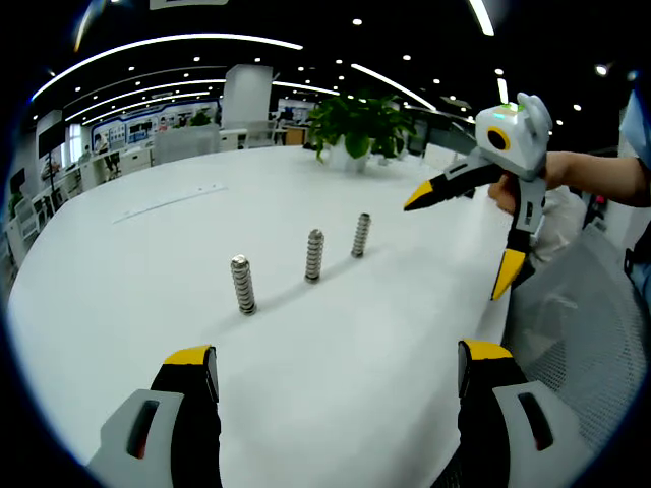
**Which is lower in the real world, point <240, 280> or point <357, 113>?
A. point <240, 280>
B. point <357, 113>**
A.

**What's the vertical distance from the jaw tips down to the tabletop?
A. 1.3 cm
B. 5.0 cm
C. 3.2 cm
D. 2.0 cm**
B.

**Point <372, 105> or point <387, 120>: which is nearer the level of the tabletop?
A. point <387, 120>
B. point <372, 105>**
A.

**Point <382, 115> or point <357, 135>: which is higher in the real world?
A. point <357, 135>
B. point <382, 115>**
B.

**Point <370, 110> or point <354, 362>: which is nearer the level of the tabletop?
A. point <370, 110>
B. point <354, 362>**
B.

